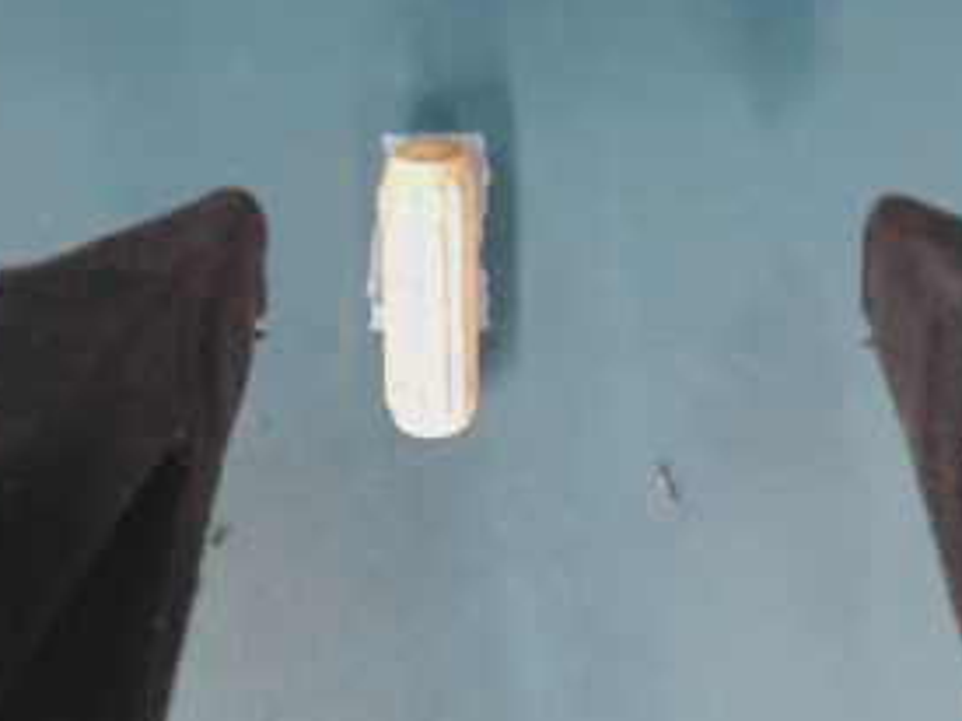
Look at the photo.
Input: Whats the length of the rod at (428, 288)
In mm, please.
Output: I'd say 25mm.
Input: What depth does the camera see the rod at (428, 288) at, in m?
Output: It's roughly 0.183m from the lens.
